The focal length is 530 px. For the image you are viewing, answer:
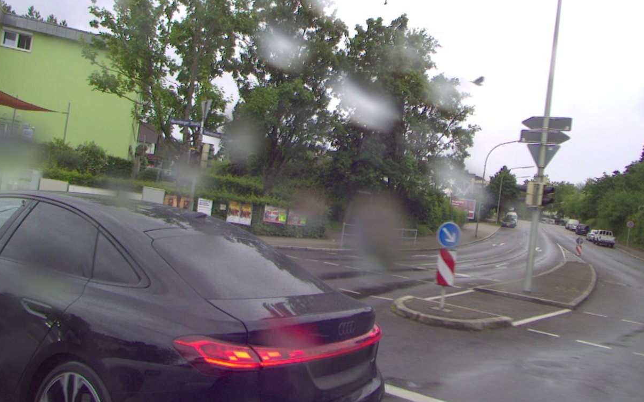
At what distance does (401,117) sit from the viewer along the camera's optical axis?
36.9m

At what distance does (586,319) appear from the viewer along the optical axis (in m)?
11.4

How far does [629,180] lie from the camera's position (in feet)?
238

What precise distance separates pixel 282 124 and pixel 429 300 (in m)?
18.0

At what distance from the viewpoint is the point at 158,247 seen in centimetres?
270

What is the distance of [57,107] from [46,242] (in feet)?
125

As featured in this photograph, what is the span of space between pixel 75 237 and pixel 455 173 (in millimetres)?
34759

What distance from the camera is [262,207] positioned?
22799 millimetres

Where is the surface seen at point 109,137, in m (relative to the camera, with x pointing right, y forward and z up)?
(-15.17, 37.91, 4.38)

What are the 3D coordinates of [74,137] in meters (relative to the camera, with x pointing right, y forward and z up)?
(-17.33, 37.16, 4.31)

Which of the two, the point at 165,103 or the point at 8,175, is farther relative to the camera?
the point at 165,103

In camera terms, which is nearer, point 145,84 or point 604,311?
point 604,311

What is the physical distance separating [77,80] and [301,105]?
62.3ft

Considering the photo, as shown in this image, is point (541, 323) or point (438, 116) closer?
point (541, 323)

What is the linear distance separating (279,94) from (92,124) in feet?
65.5

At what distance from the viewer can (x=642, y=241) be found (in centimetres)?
5900

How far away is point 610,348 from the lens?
8.47m

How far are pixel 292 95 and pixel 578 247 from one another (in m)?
20.3

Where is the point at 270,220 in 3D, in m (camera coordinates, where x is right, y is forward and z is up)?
(-2.26, 23.12, -0.83)

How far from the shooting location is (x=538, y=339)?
841 centimetres

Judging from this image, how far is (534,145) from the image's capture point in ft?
46.2

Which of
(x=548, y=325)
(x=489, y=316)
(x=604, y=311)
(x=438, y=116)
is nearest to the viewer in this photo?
(x=489, y=316)

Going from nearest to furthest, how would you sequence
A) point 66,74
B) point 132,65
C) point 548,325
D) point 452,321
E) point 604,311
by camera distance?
1. point 452,321
2. point 548,325
3. point 604,311
4. point 132,65
5. point 66,74
